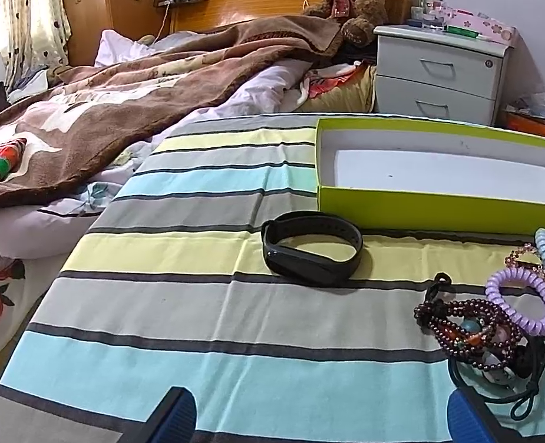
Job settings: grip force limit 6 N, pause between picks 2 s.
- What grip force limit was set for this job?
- 6 N
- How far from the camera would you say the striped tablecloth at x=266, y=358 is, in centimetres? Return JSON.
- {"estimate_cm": 17}
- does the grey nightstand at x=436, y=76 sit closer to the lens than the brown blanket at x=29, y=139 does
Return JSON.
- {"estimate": false}
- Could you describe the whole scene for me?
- A table covered with a striped cloth holds a black wristband, an open green box with a white inside, and a cluster of bracelets and coiled hair ties. Behind it is an unmade bed with a brown blanket, along with a teddy bear and a pale drawer cabinet. Two dark blue gripper tips show at the bottom edge.
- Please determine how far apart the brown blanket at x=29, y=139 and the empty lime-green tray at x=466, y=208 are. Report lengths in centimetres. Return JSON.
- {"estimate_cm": 94}
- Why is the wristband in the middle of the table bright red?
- The wristband is actually black, not red.
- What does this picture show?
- It shows a bedroom with a striped-cloth table in front, holding a black wristband, some bracelets and a green open box, and a bed behind it.
